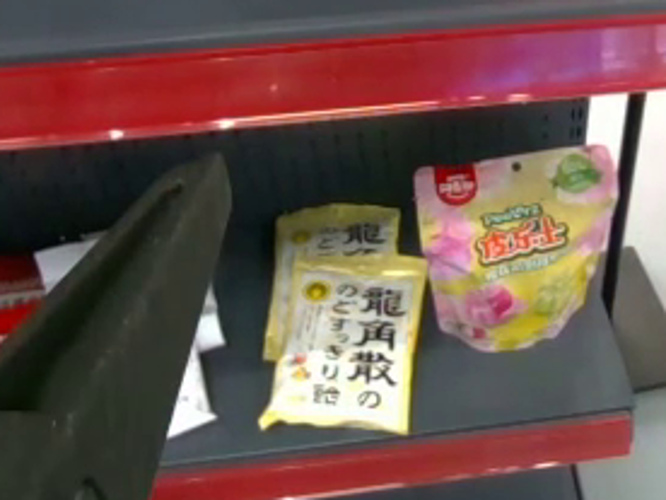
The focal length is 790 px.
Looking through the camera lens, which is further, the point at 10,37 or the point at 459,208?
the point at 459,208

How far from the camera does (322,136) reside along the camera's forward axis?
855 mm

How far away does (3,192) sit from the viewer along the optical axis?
0.912 metres

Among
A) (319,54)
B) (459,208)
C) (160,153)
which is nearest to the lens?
(319,54)

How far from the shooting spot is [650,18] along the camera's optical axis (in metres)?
0.390

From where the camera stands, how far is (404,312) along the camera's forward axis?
79.7cm

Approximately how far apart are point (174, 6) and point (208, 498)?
476mm

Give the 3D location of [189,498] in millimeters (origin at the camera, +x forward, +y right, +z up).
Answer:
(755, -123, -222)

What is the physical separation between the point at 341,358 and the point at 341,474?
0.342 feet

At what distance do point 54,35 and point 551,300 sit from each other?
1.647ft

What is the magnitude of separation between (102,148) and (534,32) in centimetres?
59.0

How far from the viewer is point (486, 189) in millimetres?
654

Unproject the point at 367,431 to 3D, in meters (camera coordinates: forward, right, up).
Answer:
(0.733, 0.035, -0.164)

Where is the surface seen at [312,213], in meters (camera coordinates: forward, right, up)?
(0.896, -0.019, 0.041)

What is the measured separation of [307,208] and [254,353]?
0.609 ft

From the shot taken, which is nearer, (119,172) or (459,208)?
(459,208)

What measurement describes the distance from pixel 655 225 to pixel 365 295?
978mm

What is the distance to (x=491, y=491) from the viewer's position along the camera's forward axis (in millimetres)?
1114

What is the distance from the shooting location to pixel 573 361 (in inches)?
30.19

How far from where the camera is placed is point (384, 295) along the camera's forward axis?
811 millimetres

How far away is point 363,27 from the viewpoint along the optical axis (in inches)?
15.81

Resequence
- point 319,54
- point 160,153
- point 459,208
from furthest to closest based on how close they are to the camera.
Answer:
point 160,153 > point 459,208 > point 319,54
